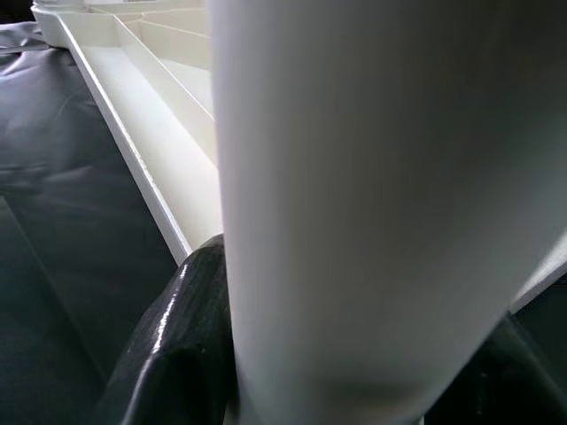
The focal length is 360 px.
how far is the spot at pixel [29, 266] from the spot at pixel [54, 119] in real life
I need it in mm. I'd say 146 mm.
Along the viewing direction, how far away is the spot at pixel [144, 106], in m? 0.267 m or so.
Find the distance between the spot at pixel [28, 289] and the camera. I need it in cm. It's about 15.6 cm away.
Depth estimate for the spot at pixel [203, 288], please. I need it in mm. 64 mm from the camera.
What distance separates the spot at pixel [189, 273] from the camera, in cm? The camera is 6.7 cm from the spot at pixel [189, 273].
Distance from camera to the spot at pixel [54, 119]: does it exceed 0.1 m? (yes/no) Yes
